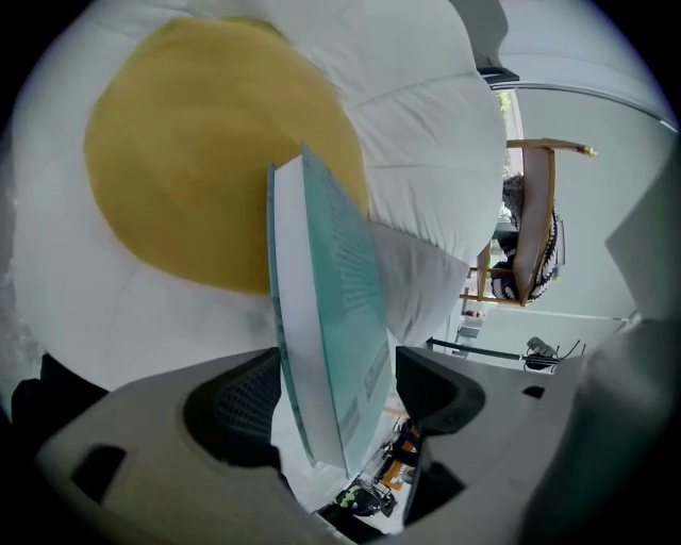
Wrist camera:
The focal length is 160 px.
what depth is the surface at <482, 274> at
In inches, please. 21.5 in
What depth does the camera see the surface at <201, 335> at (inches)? 3.6 in
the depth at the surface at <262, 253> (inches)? 5.3 in
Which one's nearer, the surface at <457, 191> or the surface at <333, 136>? the surface at <333, 136>
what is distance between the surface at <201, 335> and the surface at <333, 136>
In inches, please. 11.3 in
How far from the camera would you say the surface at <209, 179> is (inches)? 3.4 in
